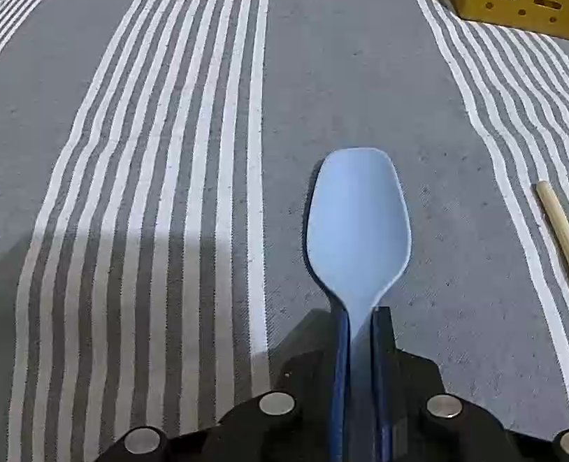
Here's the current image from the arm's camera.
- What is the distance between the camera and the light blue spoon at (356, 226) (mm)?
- 137 mm.
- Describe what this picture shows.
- A dark gripper is at the handle of a pale blue spoon or spatula over grey fabric with white stripes, with part of a yellow object and a thin tan stick at the edges.
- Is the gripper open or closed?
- Nearly closed, around the handle
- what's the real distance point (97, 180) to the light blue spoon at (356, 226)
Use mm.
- 100 mm.
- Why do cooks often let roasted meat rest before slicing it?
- Resting helps the meat keep more of its juices when it is cut.
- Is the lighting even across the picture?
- No, a shadow darkens the lower part, especially on the left.
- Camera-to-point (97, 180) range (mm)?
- 156 mm.
